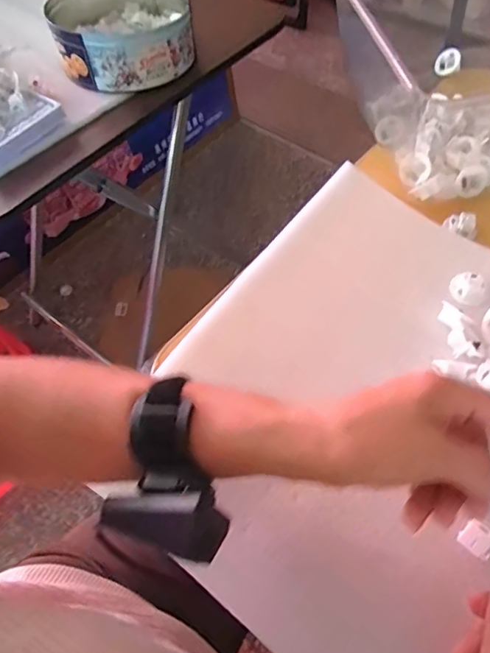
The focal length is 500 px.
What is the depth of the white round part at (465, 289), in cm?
43.3
